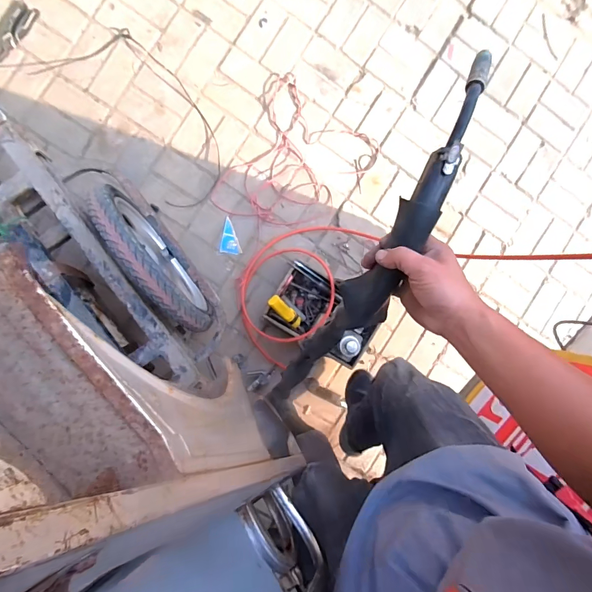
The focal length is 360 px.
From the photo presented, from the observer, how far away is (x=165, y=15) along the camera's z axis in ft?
3.667

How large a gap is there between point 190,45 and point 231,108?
0.227 m

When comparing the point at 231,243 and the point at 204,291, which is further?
the point at 231,243

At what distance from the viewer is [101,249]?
0.807 m

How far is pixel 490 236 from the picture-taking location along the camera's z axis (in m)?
1.278

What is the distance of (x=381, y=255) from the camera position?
0.376 meters

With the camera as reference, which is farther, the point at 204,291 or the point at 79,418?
the point at 204,291

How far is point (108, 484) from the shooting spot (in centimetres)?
31.7

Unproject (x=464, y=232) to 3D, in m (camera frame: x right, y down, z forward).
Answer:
(0.602, -0.226, 1.270)

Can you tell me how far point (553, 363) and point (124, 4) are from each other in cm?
146.2

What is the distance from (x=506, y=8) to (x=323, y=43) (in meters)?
0.641

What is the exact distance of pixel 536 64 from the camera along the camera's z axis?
122.1 centimetres

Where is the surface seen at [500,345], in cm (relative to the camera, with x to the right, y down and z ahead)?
(18.7, 4.6, 32.6)

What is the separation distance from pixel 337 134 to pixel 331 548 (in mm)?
1149

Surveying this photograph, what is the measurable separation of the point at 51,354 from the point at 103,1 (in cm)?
131.0

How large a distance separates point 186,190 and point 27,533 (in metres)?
1.128

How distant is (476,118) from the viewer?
1.214 metres

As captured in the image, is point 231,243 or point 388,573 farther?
point 231,243

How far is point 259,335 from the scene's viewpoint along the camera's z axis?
119.5cm

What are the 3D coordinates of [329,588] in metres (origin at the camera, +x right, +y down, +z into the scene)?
(0.049, 0.422, 0.513)

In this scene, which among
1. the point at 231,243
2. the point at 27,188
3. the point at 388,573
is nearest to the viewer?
the point at 388,573

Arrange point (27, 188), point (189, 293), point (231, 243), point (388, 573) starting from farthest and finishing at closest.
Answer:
1. point (231, 243)
2. point (189, 293)
3. point (27, 188)
4. point (388, 573)

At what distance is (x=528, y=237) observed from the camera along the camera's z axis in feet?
4.219
